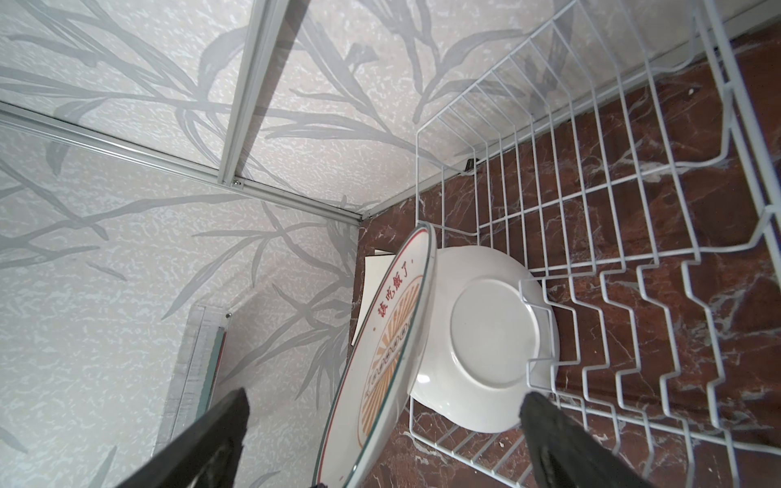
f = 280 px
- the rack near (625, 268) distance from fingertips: 32 centimetres
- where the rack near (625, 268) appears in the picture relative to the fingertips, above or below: above
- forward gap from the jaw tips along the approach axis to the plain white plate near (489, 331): 17 centimetres
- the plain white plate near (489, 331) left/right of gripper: right
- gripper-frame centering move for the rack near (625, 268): right: 26 centimetres and down: 6 centimetres
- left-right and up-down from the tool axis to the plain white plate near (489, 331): right: 13 centimetres and down: 13 centimetres
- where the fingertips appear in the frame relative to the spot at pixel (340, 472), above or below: above
